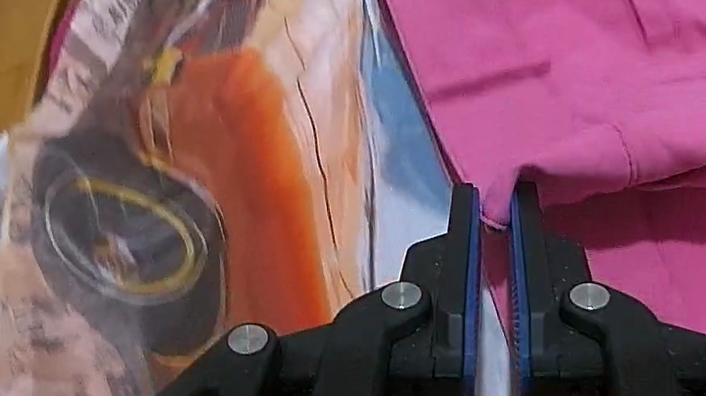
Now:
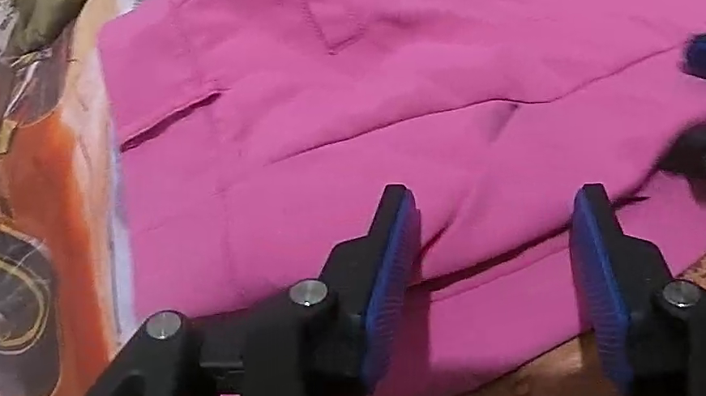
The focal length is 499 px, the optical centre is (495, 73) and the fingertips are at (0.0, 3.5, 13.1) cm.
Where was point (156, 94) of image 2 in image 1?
[471, 50]
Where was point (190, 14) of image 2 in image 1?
out of view
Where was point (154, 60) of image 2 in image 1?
[464, 16]
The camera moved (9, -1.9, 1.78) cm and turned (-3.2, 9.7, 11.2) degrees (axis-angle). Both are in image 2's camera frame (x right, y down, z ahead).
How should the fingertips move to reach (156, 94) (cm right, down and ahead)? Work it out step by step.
Match in image 1: (471, 50)
Lens distortion: too large to triangulate
Depth by eye ≈ 16.2 cm
Right of the camera ≈ -13.2 cm
Down from the camera ≈ 0.8 cm
From the fingertips = (right, down, depth) - fingertips = (-13.2, 0.8, 16.2) - (0.0, 3.5, 13.1) = (-13.2, -2.7, 3.1) cm
Would closing now pinch that exact spot? no
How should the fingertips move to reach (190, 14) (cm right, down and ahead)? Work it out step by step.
Match in image 1: out of view, so can't triangulate
Depth by eye ≈ 18.2 cm
Right of the camera ≈ -12.9 cm
Down from the camera ≈ -2.5 cm
From the fingertips = (right, down, depth) - fingertips = (-12.9, -2.5, 18.2) - (0.0, 3.5, 13.1) = (-12.9, -6.0, 5.1) cm
Would closing now pinch that exact spot? no
